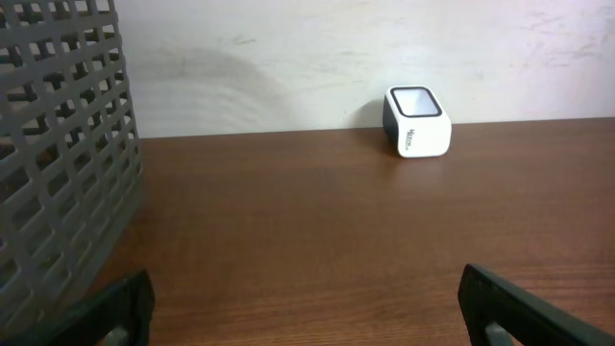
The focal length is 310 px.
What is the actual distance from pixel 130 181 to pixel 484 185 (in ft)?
1.591

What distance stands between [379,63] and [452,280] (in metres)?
0.417

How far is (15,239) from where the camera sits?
8.06 inches

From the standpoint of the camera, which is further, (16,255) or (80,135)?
(80,135)

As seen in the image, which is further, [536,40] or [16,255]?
[536,40]

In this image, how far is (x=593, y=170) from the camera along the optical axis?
489mm

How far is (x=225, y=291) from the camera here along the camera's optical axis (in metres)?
0.304

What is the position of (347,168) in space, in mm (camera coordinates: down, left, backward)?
(-10, -63, -505)

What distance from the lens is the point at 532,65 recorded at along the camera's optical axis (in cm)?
60.9

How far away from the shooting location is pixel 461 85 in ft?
2.026

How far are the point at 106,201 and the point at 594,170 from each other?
68.5 cm

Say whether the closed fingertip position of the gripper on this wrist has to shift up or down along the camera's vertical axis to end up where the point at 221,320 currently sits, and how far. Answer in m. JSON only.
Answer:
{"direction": "down", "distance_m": 0.096}

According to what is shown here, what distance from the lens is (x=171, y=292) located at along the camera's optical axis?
0.995 ft

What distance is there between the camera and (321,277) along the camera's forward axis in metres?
0.318

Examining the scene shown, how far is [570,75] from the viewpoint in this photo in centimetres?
62.6

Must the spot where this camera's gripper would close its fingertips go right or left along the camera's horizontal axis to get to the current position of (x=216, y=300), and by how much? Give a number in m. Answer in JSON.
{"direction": "left", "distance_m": 0.086}

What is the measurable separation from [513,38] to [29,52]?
70.7 cm

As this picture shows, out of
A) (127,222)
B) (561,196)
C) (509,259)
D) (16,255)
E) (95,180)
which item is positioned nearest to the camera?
(16,255)

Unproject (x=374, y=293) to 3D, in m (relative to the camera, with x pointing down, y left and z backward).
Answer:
(0.114, -0.064, -0.300)

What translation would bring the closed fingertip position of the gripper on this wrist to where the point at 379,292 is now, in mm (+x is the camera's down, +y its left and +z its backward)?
(80, -70, -206)

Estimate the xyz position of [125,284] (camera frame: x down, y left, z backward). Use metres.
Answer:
(0.029, 0.048, -0.081)

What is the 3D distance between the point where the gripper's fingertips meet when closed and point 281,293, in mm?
223

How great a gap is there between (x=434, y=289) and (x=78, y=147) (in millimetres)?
351

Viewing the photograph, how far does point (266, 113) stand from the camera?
61.9cm

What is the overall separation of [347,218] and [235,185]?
0.177 meters

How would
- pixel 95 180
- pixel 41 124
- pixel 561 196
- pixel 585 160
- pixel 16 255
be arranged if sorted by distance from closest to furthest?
pixel 16 255, pixel 41 124, pixel 95 180, pixel 561 196, pixel 585 160

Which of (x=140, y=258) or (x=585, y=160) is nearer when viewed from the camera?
(x=140, y=258)
